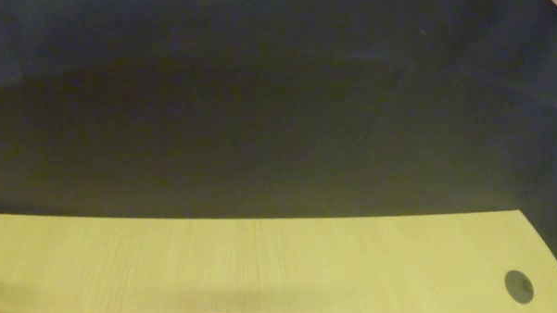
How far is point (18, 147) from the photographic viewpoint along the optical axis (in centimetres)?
22.7

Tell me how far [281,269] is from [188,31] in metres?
0.24

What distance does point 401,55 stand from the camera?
22.2cm

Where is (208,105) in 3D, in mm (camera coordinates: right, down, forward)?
(-56, -49, 238)

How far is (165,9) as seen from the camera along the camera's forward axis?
0.19 m

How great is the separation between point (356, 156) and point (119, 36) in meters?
0.24

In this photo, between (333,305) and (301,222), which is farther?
(301,222)

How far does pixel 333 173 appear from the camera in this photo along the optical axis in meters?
0.29

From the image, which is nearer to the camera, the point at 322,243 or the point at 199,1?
the point at 199,1

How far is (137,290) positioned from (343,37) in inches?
11.39

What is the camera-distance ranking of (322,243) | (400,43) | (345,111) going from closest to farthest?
(400,43) < (345,111) < (322,243)

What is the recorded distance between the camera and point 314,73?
0.23 meters

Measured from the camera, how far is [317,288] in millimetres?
233

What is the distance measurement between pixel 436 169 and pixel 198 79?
0.874 feet

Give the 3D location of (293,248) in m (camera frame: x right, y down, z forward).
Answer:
(0.016, 0.102, 0.279)

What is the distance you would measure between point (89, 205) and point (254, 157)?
199 mm

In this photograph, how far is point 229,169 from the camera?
27.9 cm

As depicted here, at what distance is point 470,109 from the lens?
257 millimetres

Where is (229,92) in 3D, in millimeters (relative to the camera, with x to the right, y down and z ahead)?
(-38, -60, 233)

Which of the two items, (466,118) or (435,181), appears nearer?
(466,118)

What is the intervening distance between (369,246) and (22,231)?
0.40 m

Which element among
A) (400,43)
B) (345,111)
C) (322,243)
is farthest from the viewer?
(322,243)

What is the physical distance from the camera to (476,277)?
250 mm
